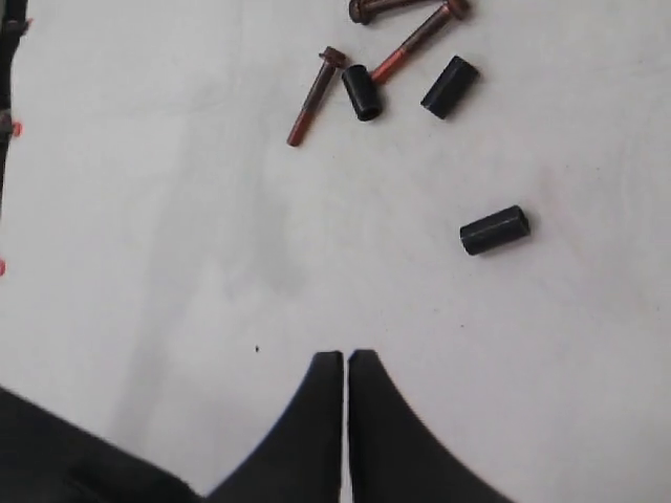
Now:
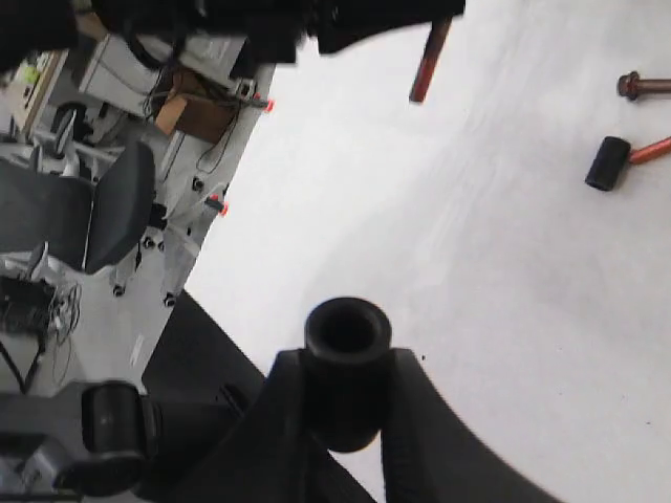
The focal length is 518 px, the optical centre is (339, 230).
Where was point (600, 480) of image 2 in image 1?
[446, 396]
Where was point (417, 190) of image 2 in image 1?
[201, 174]
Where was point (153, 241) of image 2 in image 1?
out of view
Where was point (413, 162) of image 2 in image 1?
[188, 147]
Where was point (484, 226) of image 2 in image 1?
[276, 190]
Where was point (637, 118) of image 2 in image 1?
[375, 41]
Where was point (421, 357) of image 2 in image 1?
[258, 345]
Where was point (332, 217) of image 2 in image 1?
[124, 232]
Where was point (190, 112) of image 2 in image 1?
out of view
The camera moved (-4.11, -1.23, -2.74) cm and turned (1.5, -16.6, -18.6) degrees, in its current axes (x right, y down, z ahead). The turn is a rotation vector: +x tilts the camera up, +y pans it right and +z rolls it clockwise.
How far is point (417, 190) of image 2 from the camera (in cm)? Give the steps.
Same point in image 1: (201, 174)
Lens distortion: small
Without the rotation = (201, 174) rotated by (-1.5, 16.6, 18.6) degrees = (374, 173)
Shift in x = 374 - 417 = -43 px
Pixels from centre = 374 - 339 = 35 px
Depth = (focal length · move right - pixels from centre · move ahead) / shift = (518 · (-4.11) - 35 · (-2.74)) / (-43) = (-2128.98 - (-95.9)) / (-43) = -2033.08 / (-43) = 47.3 cm
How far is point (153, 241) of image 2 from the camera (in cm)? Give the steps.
Same point in image 1: out of view, so can't triangulate
Estimated depth ≈ 277.1 cm
